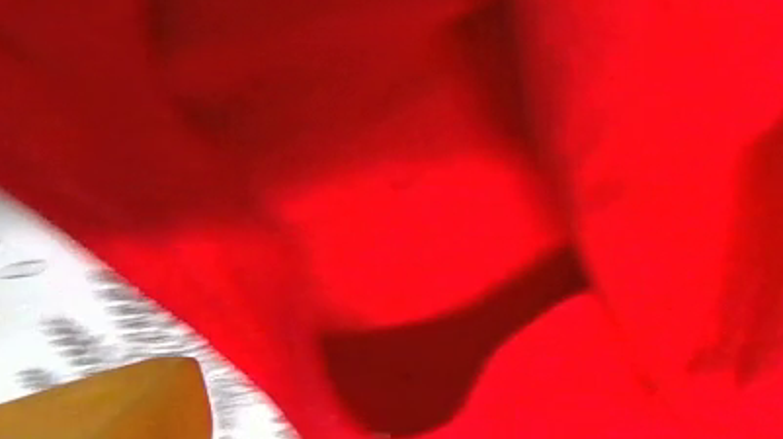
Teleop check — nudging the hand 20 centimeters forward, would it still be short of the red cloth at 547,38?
no
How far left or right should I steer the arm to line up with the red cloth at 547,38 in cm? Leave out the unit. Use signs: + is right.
1.0
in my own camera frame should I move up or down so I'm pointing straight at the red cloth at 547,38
up
